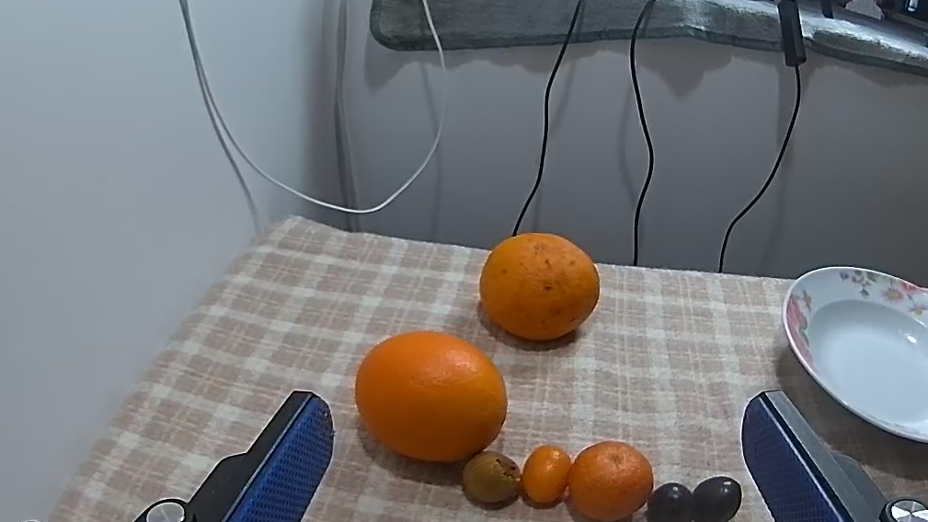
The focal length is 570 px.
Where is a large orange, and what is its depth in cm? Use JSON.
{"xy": [428, 392], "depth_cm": 24.1}
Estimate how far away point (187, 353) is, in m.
0.298
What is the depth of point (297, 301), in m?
0.358
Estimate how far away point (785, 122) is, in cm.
54.5
